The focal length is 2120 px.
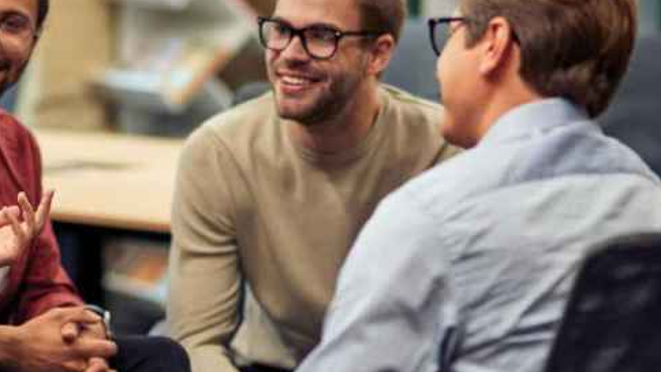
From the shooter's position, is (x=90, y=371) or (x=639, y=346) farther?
(x=90, y=371)

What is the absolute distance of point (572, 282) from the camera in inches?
69.5

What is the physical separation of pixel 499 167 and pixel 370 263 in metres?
0.15

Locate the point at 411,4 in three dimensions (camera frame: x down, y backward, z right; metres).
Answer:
(-0.59, -6.89, 0.26)

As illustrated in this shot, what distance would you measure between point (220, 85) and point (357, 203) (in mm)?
3612

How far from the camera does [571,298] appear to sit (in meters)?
1.72

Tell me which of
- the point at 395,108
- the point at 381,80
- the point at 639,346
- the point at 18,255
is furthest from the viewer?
the point at 381,80

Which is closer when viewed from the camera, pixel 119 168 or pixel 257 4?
pixel 119 168

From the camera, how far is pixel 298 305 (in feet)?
10.8

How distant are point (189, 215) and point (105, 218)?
70 cm

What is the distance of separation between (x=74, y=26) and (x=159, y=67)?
32cm

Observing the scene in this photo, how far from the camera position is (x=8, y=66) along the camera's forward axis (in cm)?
330

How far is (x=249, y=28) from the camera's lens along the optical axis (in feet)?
21.7

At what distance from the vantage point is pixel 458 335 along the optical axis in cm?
198

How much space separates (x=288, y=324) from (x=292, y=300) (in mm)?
48

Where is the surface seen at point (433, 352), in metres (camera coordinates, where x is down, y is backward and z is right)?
(0.15, -1.96, 0.10)

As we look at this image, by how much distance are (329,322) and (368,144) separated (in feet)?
4.40

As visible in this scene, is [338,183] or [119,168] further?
[119,168]

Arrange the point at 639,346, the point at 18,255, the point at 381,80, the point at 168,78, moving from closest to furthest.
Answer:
the point at 639,346
the point at 18,255
the point at 381,80
the point at 168,78

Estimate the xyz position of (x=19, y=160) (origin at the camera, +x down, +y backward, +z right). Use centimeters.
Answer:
(-4, -336, -49)

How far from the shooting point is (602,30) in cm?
206

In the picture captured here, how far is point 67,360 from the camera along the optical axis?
308cm

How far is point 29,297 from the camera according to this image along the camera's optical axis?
131 inches
